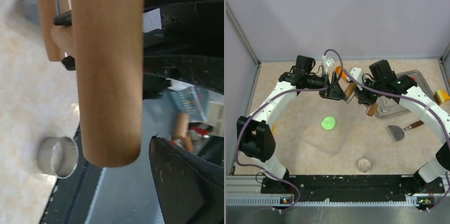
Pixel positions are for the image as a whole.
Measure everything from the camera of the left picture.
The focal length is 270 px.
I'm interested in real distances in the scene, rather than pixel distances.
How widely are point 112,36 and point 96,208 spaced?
523 mm

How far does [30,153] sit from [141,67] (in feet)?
1.135

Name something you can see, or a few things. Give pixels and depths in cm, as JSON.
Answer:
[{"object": "wooden roller", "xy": [105, 66], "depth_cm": 11.5}]

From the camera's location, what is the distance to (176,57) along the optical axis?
0.154 metres

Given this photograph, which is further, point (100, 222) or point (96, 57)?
point (100, 222)

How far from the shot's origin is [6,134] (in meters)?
0.385

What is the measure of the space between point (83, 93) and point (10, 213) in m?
0.341

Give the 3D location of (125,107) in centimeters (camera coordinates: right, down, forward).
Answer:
(0.6, -0.2, 12.3)

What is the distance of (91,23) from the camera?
11.0 cm

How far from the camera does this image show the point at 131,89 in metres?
0.122

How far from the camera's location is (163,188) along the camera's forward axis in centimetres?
13.5

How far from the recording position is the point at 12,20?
40.0cm

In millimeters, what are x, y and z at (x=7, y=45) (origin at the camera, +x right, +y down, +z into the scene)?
(-158, -100, 390)

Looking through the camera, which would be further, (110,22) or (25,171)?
(25,171)

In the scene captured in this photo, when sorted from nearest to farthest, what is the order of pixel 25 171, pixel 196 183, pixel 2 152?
pixel 196 183
pixel 2 152
pixel 25 171

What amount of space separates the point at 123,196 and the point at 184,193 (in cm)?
59.0

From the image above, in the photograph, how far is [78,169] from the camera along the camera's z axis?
531 millimetres

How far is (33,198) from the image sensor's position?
43.0 centimetres
